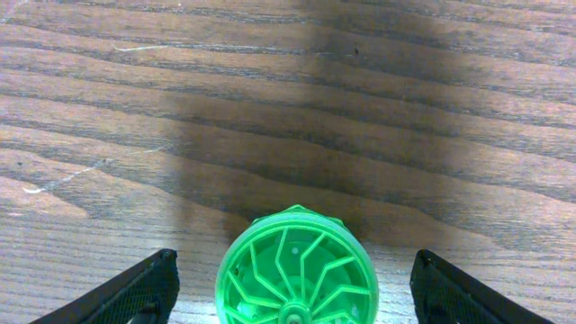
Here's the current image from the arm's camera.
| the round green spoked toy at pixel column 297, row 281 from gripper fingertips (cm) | 1.1 |
